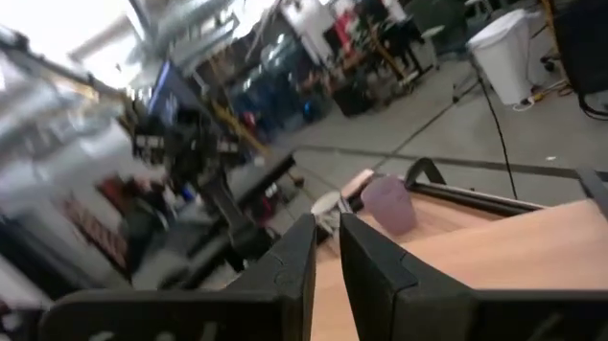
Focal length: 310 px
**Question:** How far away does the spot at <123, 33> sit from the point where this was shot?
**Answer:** 3.92 meters.

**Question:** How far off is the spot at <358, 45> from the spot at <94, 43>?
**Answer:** ~3.52 meters

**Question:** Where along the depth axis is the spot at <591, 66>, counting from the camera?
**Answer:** I'd say 1.91 meters.

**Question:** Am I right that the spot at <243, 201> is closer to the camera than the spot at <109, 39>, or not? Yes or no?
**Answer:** Yes

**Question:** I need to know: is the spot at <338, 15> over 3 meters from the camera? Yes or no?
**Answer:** Yes

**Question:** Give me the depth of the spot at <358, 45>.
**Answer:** Somewhere near 4.71 meters.

